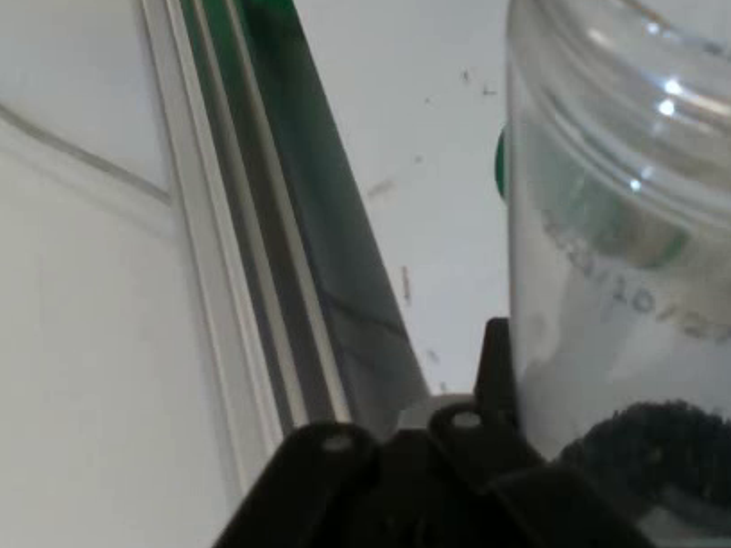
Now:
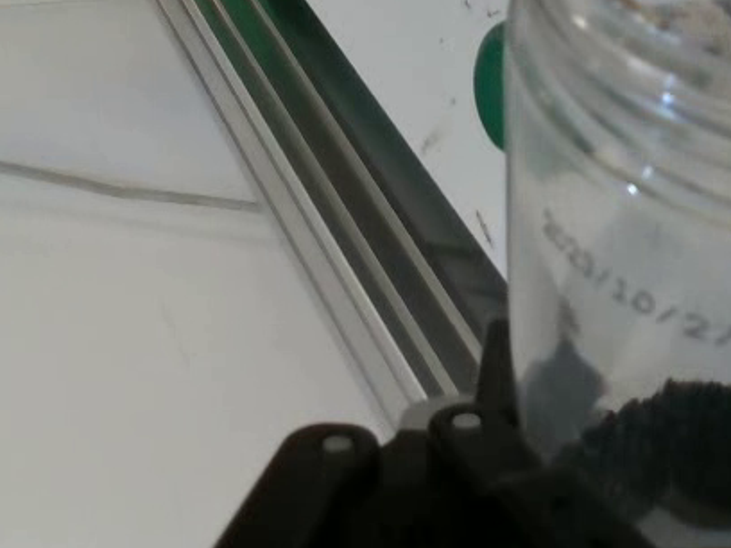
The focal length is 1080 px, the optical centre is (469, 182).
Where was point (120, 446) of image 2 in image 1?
out of view
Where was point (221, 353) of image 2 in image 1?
[83, 327]
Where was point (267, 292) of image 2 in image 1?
[148, 284]
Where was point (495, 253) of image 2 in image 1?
[412, 308]
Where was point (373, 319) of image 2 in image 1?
[251, 343]
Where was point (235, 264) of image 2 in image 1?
[126, 245]
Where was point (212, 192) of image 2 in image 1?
[126, 169]
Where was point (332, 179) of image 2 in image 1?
[254, 197]
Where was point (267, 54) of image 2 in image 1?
[229, 59]
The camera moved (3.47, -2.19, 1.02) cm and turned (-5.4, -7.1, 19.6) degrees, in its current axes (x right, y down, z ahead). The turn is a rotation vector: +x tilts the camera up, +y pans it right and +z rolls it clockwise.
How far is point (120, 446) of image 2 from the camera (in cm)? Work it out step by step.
Match in image 1: out of view, so can't triangulate
Depth ≈ 58.4 cm
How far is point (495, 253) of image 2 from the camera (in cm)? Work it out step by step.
Match in image 1: (412, 308)
Lens distortion: small
Corrected for the turn = (412, 308) rotated by (5.4, 7.1, -19.6) degrees = (572, 197)
Disparity in x = 572 - 495 = 77 px
Pixels from centre = 572 - 469 = 103 px
Depth = (focal length * move right - pixels from centre * move ahead) / disparity = (1080 * 3.47 - 103 * 1.02) / 77 = (3747.6 - 105.06) / 77 = 3642.54 / 77 = 47.3 cm
